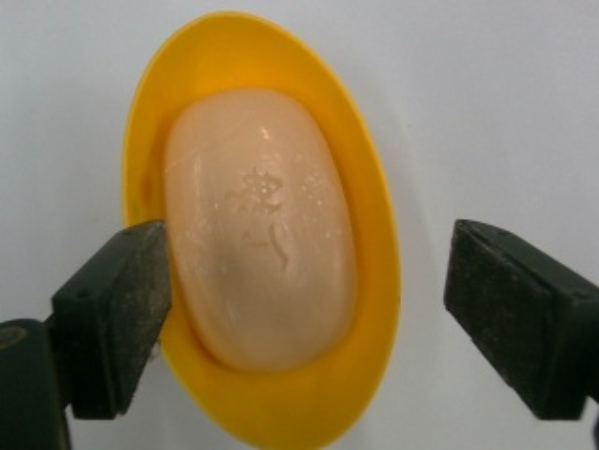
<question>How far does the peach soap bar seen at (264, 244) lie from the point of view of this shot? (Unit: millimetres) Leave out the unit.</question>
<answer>117</answer>
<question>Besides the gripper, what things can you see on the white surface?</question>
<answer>a soap bar and a yellow dish</answer>
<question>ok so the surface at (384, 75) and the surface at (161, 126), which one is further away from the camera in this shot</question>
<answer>surface at (384, 75)</answer>
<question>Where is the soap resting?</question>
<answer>The soap is in the yellow dish.</answer>
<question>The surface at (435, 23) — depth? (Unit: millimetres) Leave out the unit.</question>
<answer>195</answer>
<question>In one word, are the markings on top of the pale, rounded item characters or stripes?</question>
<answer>characters</answer>
